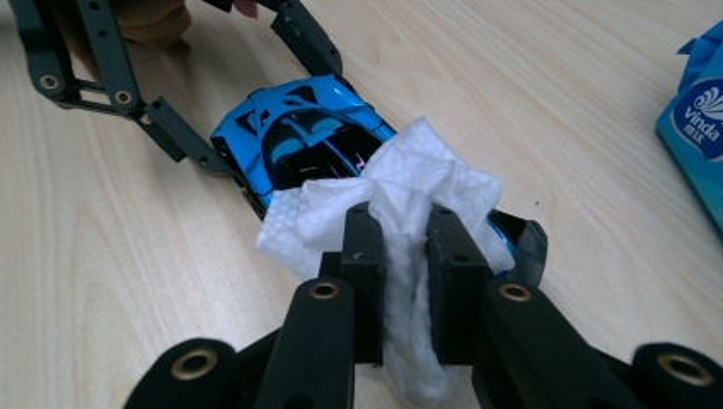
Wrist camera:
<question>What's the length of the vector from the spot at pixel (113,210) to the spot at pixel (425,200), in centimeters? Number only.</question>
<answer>14.9</answer>
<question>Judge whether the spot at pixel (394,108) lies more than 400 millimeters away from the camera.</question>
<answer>No.</answer>
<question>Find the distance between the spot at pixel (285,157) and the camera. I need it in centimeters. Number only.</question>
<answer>15.5</answer>
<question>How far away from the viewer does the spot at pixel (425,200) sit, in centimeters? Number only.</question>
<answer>9.2</answer>
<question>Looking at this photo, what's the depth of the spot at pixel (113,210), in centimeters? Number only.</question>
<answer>16.7</answer>
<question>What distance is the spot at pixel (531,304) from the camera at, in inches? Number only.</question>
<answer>2.5</answer>
